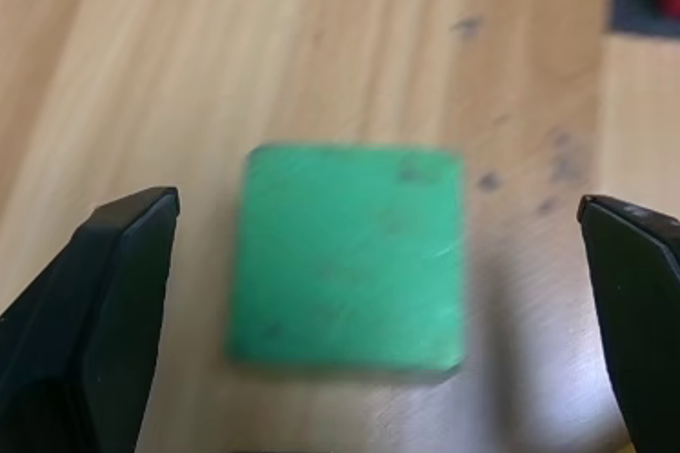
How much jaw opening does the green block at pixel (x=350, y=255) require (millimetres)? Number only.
39
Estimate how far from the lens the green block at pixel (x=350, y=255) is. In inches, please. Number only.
4.8
